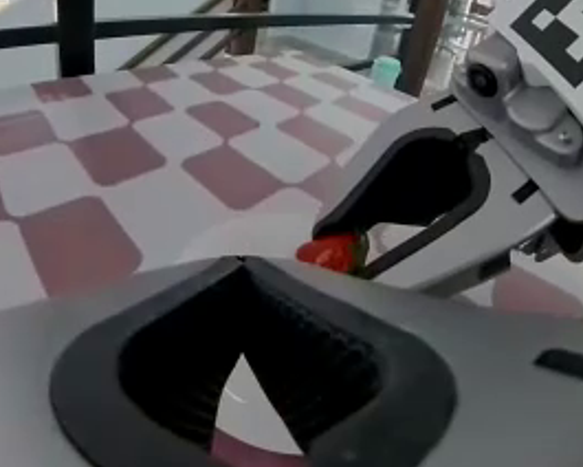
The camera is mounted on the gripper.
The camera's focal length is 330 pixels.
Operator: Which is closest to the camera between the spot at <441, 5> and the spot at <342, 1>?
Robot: the spot at <441, 5>
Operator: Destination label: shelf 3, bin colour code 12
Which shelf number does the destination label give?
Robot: Shelf 3
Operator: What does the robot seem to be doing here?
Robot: It seems to be handling a strawberry with its grippers.
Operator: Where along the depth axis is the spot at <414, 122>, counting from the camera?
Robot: about 0.182 m
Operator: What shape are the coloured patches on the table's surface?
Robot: Squares with rounded corners
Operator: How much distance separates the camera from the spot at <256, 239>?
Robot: about 0.241 m
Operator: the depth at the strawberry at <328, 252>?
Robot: about 0.172 m
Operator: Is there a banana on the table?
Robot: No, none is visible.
